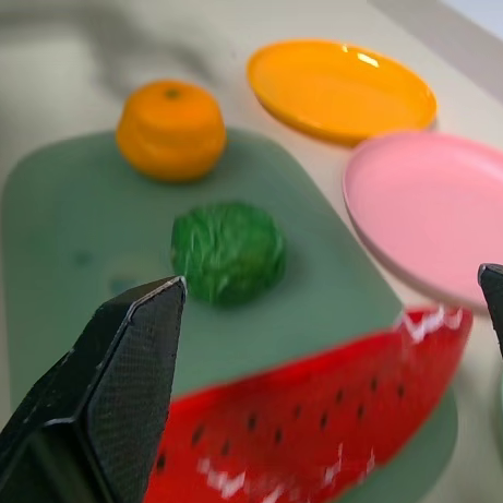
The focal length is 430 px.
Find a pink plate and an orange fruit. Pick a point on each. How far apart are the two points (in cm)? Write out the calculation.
Pink plate: at (441, 204), depth ≈ 35.6 cm
Orange fruit: at (171, 131), depth ≈ 27.1 cm
Gap in the image plane ≈ 20.3 cm
Depth gap = 35.6 - 27.1 = 8.5 cm
Straight-line distance = √(gap in the image plane² + depth gap²) = √(20.3² + 8.5²) = 22.0 cm
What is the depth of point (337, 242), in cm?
30.4
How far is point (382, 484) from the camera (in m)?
0.199
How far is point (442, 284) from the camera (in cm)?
29.3
